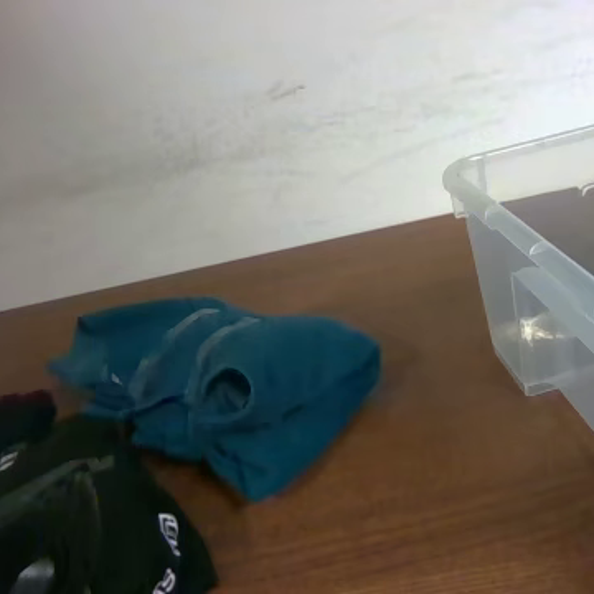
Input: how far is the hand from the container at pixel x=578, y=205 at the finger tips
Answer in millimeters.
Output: 327
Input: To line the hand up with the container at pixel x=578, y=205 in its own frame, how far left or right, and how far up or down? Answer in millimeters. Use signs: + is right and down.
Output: [149, 32]
